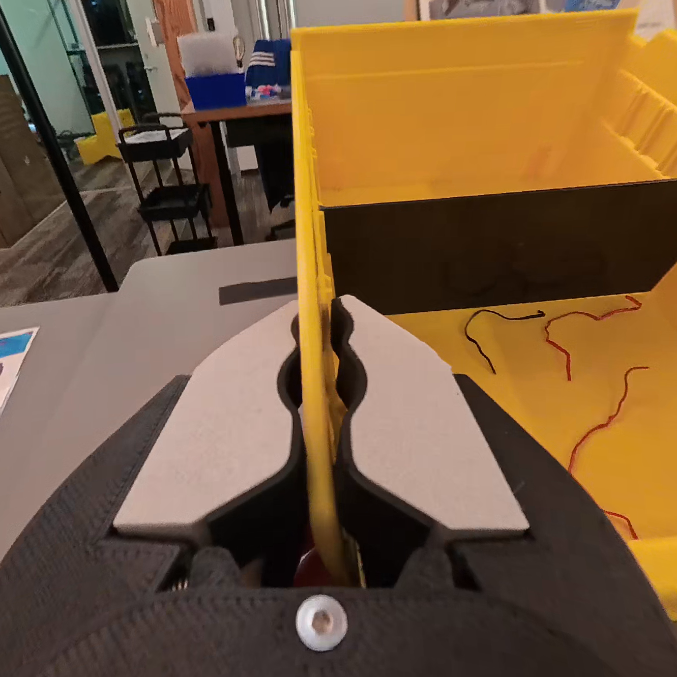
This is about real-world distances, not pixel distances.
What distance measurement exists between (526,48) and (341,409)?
0.836 ft

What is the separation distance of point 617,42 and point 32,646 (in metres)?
0.349

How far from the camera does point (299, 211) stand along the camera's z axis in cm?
13.4

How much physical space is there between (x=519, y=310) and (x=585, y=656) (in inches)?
7.64

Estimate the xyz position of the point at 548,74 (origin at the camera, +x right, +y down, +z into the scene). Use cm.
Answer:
(12.7, -16.1, 25.6)

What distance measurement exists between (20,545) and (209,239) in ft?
7.832

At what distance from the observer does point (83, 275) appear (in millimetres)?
2292

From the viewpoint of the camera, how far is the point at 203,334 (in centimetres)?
45.7

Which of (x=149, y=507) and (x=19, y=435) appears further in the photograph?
(x=19, y=435)

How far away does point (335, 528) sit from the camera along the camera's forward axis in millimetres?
86

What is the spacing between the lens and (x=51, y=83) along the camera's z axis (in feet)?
14.068

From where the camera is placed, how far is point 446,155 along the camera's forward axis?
287 mm

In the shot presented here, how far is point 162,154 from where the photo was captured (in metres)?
1.733

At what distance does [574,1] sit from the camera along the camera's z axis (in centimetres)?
48.7

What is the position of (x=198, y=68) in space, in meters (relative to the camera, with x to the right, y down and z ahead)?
(-0.487, -0.920, 1.383)

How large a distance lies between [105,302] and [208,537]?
66.5 cm

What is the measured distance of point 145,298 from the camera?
0.531 metres

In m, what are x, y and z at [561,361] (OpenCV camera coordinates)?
(0.107, 0.011, 0.203)
